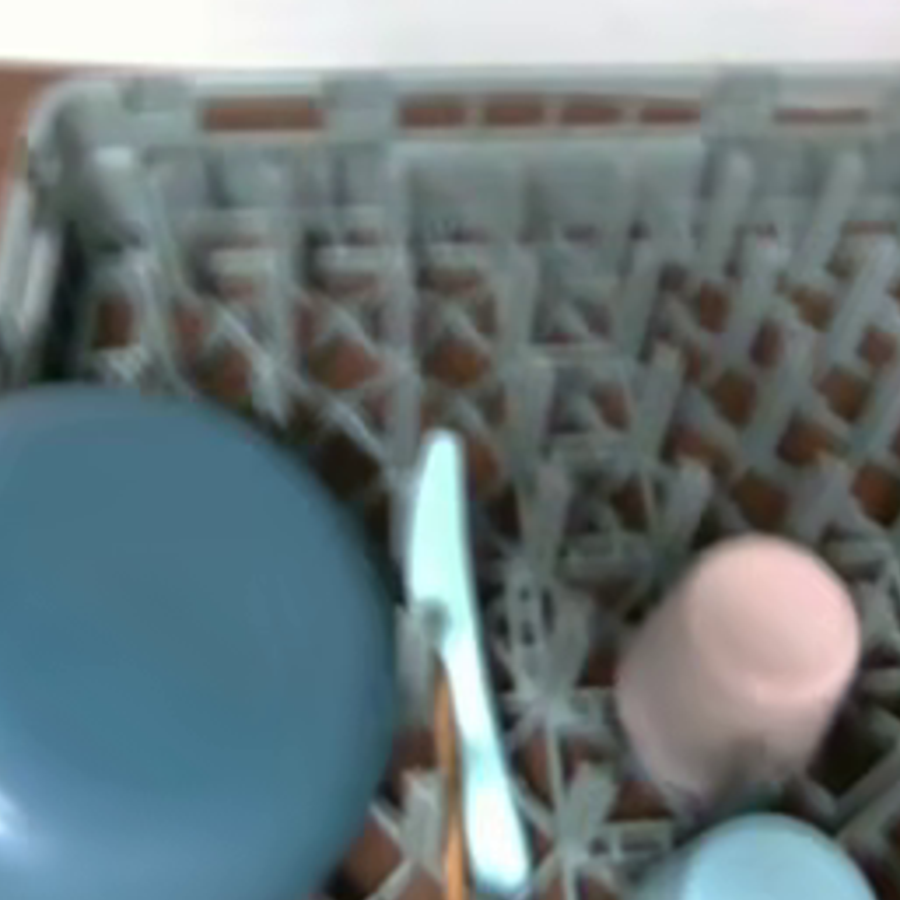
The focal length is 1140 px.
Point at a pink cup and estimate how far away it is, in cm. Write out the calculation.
Pixel: (737, 670)
Endpoints: (651, 613), (823, 727)
Size in pixels = √((823 - 651)² + (727 - 613)²) = 206 px
Actual size ≈ 6.5 cm
Distance from the camera = focal length × actual size / size in pixels = 1140 × 6.5 / 206 = 36.0 cm
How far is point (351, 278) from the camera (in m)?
0.576
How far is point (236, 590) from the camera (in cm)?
36.6
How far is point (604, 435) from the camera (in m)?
0.516
